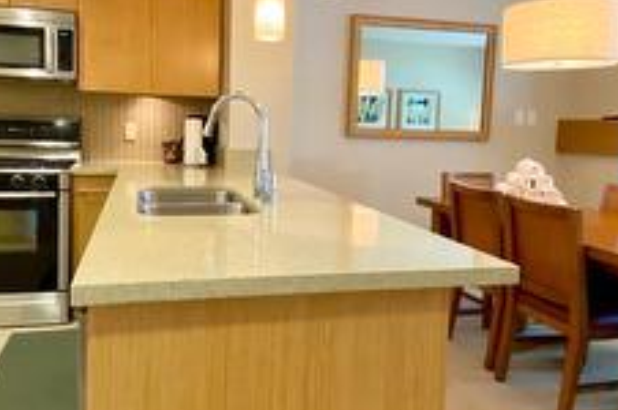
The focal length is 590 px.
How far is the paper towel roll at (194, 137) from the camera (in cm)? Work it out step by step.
Edge pixels: (194, 115), (194, 166)
True span ≈ 32.4 cm
Span in the image = 166 - 115 = 51 px
Distance = focal length * true span / span in the image = 590 * 32.4 / 51 = 374.8 cm
